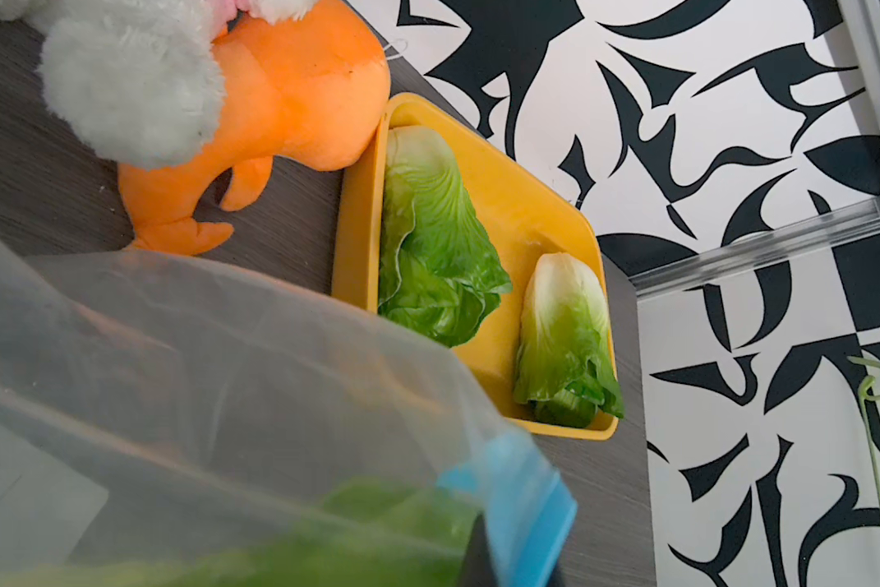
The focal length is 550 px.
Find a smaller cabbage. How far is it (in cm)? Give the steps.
Position in the image: (569, 389)
Endpoints: (519, 347), (610, 334)
Apparent size = sqrt((610 - 519)^2 + (347 - 334)^2) = 92 px
Actual size: about 9.2 cm
Depth = focal length * actual size / apparent size = 550 * 9.2 / 92 = 55.0 cm
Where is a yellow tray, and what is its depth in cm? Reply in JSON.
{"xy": [531, 221], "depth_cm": 63.7}
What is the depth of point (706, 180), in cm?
76.0
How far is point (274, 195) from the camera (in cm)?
41.3
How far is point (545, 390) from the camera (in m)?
0.517
